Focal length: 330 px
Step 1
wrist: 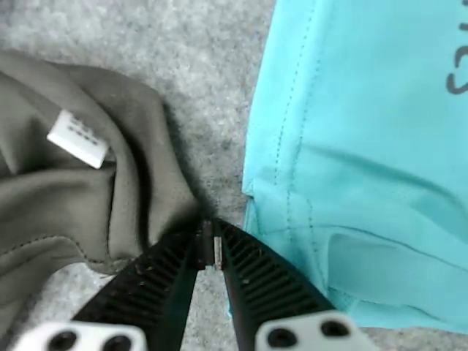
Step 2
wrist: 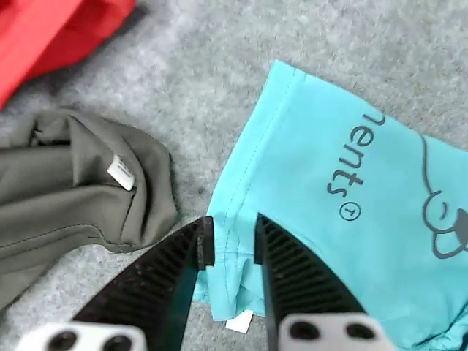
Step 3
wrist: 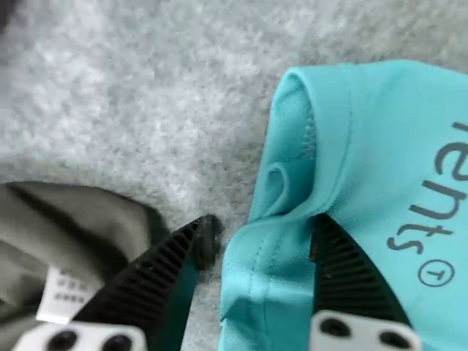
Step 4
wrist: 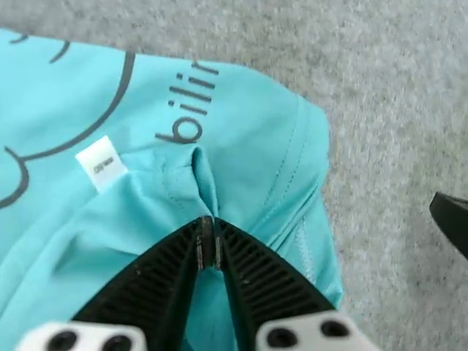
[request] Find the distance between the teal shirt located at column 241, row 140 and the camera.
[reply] About 16.4 cm.
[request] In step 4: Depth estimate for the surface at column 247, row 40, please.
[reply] About 18.2 cm.
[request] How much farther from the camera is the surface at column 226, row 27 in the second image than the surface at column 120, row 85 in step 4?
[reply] 3.2 cm.
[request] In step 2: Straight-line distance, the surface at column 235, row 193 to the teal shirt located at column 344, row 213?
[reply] About 6.3 cm.
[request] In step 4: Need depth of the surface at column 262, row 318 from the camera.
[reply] About 8.0 cm.
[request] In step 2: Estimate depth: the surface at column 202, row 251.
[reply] About 11.6 cm.
